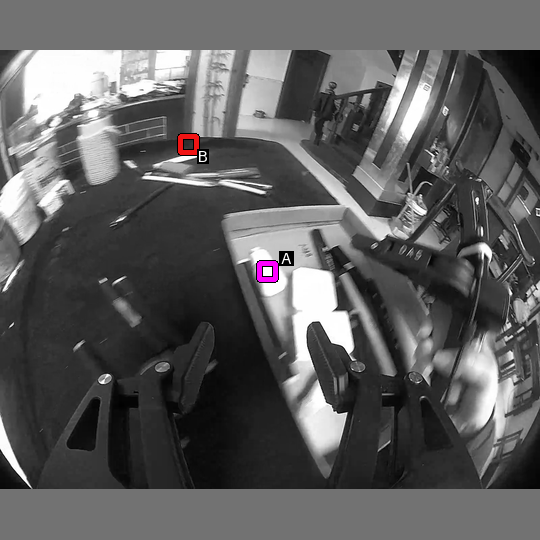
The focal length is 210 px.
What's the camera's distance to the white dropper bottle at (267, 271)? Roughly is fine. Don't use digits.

two hundred twenty-five millimetres

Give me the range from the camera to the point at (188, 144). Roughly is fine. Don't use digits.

four hundred forty-five millimetres

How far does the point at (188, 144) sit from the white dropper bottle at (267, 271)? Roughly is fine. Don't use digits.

four hundred forty-one millimetres

